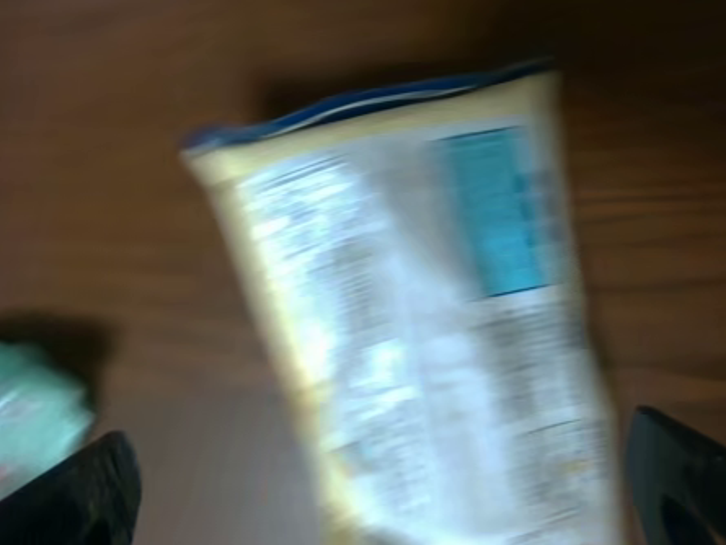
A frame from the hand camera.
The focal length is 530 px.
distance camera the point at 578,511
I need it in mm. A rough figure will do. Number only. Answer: 217
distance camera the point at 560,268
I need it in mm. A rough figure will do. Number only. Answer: 206
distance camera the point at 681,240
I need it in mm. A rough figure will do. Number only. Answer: 201
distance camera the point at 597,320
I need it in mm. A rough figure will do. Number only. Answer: 209
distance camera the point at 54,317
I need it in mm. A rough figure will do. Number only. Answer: 261
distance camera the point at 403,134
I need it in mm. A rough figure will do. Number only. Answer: 188
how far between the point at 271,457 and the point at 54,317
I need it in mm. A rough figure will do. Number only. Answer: 128
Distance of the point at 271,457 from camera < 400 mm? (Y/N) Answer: Y
